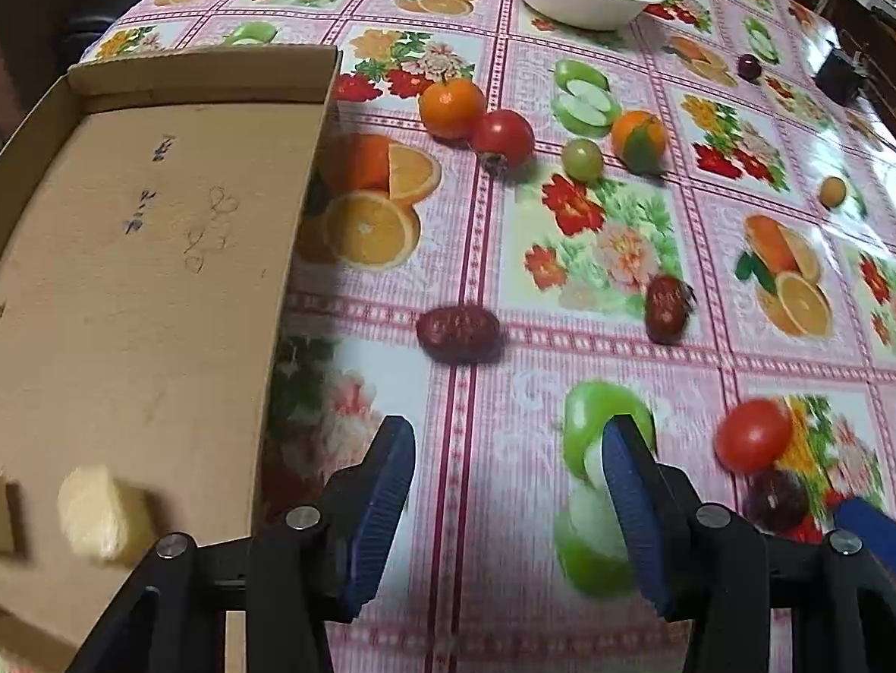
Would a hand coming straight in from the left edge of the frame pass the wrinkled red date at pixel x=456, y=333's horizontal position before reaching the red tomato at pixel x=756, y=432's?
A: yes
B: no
A
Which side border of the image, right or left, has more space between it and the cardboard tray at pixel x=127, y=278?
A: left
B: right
B
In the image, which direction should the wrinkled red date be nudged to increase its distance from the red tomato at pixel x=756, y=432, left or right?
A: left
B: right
A
